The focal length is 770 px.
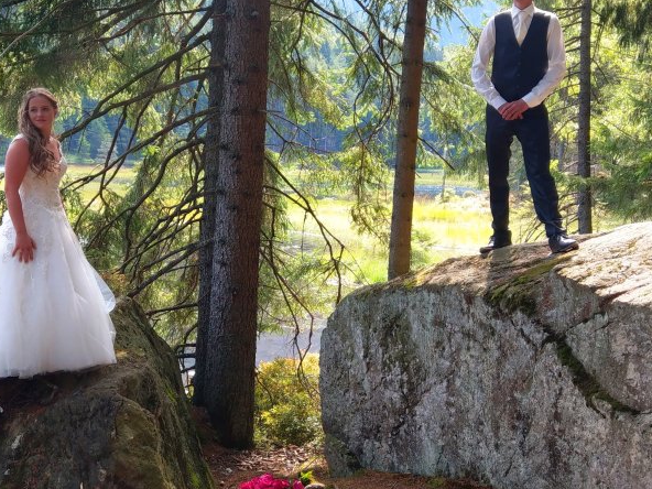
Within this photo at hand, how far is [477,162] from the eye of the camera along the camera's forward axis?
47.7 feet

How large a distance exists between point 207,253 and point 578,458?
5.60 m

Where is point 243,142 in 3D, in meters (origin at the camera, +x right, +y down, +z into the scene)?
(-0.86, -1.05, 7.87)

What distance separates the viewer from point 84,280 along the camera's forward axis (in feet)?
18.0

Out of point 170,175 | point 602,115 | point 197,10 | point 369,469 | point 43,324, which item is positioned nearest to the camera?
point 43,324

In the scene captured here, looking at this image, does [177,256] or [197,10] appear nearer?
[197,10]

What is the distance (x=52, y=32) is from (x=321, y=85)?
13.2ft

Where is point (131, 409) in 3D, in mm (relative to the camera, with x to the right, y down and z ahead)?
(-1352, 1143, 5214)

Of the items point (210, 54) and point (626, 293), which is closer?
point (626, 293)

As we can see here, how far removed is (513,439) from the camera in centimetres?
492

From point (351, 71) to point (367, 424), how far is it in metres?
5.17

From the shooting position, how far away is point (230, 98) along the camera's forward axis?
788cm

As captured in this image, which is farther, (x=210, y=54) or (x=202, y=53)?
(x=202, y=53)

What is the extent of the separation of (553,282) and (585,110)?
997 centimetres

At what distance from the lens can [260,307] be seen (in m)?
11.6

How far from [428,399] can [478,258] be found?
46.3 inches

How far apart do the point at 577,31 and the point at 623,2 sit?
23.0 ft

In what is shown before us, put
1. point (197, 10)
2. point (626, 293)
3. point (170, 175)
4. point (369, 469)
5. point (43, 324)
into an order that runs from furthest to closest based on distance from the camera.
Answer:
point (170, 175) → point (197, 10) → point (369, 469) → point (43, 324) → point (626, 293)

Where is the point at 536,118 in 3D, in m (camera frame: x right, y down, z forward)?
(1.50, -0.91, 5.66)

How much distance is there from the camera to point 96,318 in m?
5.47

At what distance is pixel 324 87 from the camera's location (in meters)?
10.9

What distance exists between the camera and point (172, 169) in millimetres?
10934

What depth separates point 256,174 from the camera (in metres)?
8.00
